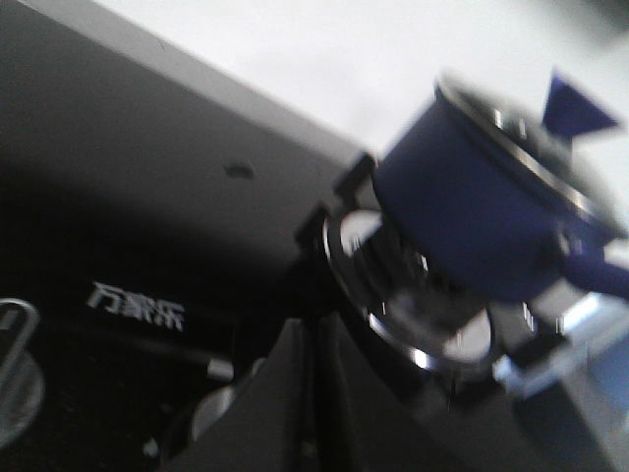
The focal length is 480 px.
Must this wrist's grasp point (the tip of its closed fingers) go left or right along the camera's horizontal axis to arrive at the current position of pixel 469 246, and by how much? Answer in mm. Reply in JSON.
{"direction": "right", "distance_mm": 95}

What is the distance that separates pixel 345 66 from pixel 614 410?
17.33 inches

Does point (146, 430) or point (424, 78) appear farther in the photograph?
point (424, 78)

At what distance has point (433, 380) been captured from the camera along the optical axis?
324 mm

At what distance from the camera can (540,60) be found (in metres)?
0.579

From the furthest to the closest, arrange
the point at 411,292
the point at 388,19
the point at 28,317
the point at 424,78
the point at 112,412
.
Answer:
the point at 424,78
the point at 388,19
the point at 411,292
the point at 112,412
the point at 28,317

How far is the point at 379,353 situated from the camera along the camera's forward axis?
1.037 ft

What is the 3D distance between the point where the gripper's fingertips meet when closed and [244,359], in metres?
0.149

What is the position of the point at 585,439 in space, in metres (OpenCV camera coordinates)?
(0.212, 0.175, 0.384)

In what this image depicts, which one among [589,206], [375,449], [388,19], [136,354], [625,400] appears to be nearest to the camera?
[375,449]

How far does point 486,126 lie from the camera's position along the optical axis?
28.5cm

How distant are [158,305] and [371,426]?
0.200 meters

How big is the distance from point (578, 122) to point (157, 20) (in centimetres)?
41.1

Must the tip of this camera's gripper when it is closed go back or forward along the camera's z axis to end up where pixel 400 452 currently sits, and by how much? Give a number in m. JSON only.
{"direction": "back", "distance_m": 0.052}

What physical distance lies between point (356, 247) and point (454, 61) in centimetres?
30.4

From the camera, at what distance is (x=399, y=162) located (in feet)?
1.108

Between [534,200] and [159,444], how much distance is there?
22.6cm

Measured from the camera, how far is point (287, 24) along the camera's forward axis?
0.524 metres

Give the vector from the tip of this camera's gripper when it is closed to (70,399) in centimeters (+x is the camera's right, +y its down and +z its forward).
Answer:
(-9.6, 3.9, 7.6)

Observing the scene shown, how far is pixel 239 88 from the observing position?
1.750ft

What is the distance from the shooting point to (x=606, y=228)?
0.277 metres

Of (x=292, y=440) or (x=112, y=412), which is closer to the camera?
(x=292, y=440)

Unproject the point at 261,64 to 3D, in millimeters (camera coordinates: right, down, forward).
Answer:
(-60, -171, 548)

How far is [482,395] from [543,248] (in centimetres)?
12.4

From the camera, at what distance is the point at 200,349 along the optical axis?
0.244 m

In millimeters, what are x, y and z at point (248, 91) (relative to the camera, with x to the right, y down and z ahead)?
(-74, -138, 539)
